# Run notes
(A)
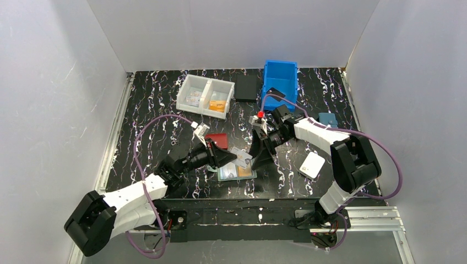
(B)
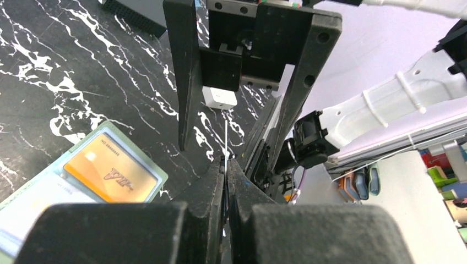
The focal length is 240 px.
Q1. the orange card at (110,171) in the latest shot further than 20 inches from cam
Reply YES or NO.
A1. NO

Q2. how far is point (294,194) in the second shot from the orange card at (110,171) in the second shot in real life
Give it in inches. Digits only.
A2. 16.3

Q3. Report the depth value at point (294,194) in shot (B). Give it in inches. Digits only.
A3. 21.6

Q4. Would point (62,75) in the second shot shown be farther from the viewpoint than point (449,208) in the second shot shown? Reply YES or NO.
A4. NO

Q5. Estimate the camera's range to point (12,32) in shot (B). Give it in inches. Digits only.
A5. 9.8

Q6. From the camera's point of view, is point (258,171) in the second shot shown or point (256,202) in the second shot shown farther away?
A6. point (258,171) in the second shot shown

